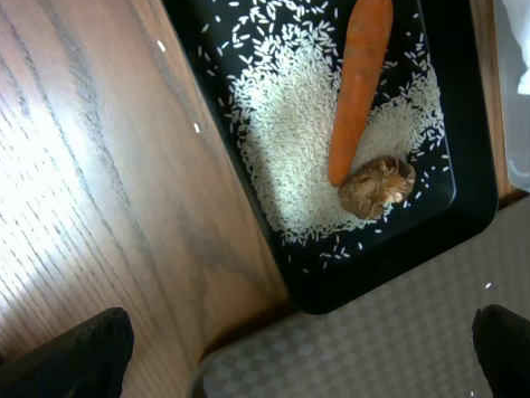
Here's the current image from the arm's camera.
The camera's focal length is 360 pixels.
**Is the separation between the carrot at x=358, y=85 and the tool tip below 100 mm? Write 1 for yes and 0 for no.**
0

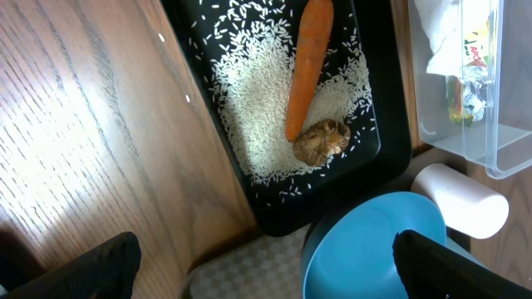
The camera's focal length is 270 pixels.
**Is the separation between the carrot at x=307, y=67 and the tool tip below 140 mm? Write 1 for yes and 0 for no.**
0

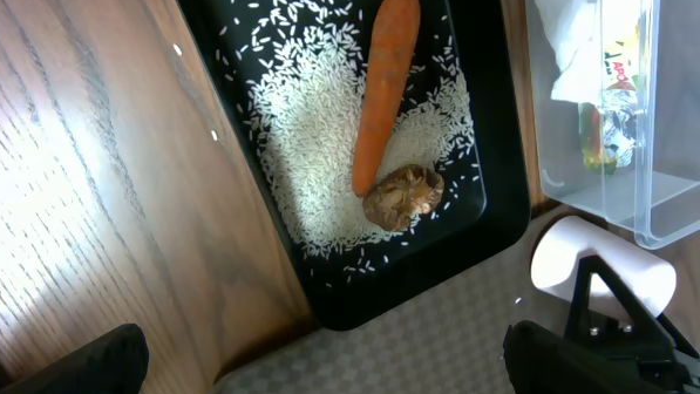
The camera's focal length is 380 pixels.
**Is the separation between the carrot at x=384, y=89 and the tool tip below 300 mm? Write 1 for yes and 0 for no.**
1

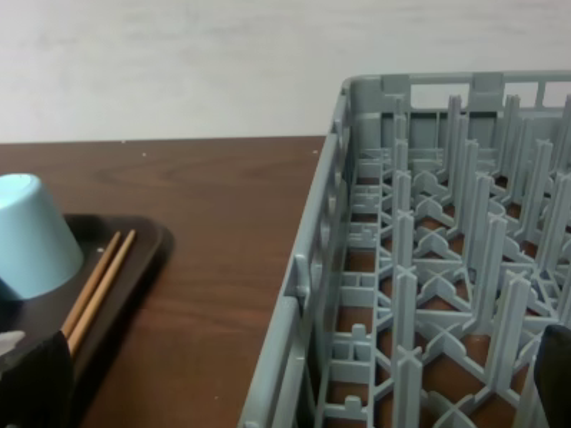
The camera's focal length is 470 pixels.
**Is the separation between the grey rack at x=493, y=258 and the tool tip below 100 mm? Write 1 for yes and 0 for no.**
0

